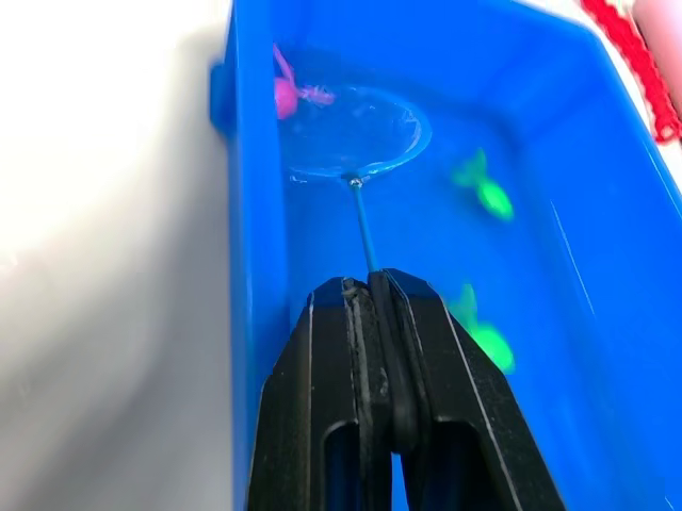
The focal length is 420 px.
[request] What's the distance to the pink fish located at x=286, y=93 from the camera position? Measure in meters.
[reply] 0.191 m
[request] How far off is the spot at pixel x=191, y=251 from the pink fish located at x=286, y=93? Measure in meters.
[reply] 0.084 m
[request] The spot at pixel x=327, y=356 is how far from the spot at pixel x=366, y=299? Measure in meters.
[reply] 0.017 m
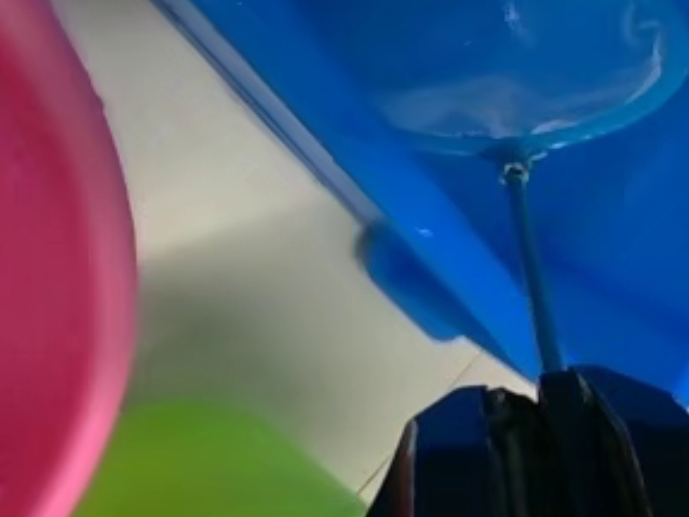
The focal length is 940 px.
[request] What's the distance to the spot at pixel x=276, y=319 from the camera position? Measure in meters.
[reply] 0.220 m
[request] How far off is the spot at pixel x=618, y=235 from the spot at pixel x=228, y=300? Measure in meters.
[reply] 0.095 m
[request] The spot at pixel x=362, y=166 is how far from the spot at pixel x=479, y=508? Measure in meters.
[reply] 0.087 m
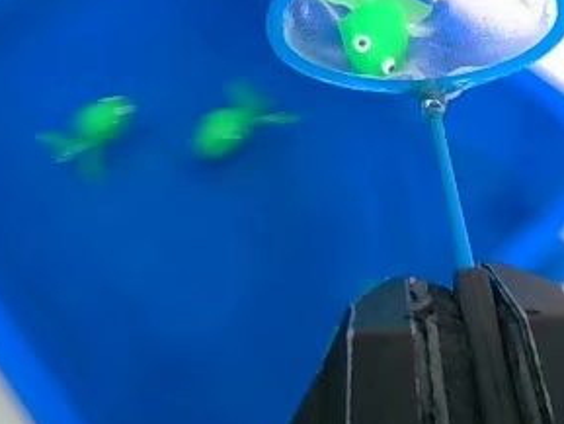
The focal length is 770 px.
[request] What's the distance to the spot at pixel x=47, y=165 from the camera position? Measure in meters.
[reply] 0.327 m
[request] How far off is the green fish located at x=363, y=16 from the spot at pixel x=375, y=42? Measure in meters.
[reply] 0.007 m
[request] The spot at pixel x=98, y=208 is how far from the spot at pixel x=443, y=364? Measure in meters.
[reply] 0.258 m
